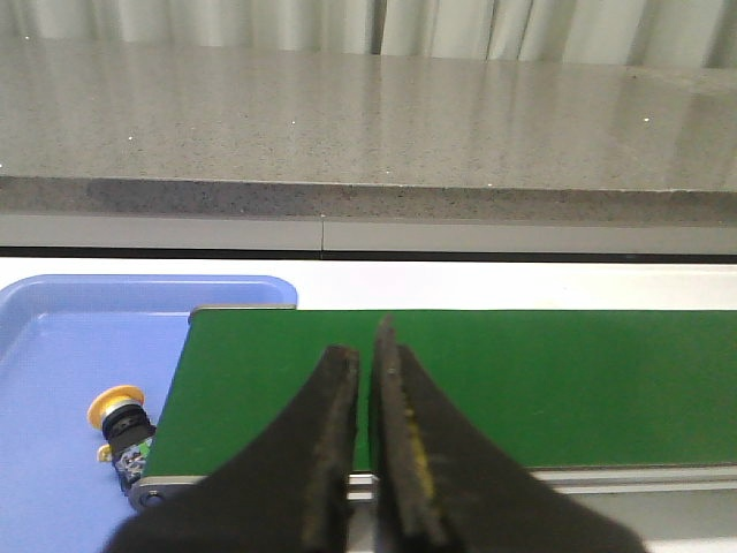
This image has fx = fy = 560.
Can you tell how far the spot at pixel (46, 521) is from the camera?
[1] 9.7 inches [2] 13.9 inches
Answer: 2
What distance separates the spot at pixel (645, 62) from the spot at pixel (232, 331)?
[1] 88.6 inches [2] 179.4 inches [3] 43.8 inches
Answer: 3
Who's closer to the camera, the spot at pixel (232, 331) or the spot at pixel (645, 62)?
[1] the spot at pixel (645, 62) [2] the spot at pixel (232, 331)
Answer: 2
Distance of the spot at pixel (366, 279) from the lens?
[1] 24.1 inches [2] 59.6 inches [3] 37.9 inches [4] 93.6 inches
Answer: 1
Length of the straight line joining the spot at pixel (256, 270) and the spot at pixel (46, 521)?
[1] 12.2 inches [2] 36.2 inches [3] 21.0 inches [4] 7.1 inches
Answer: 1
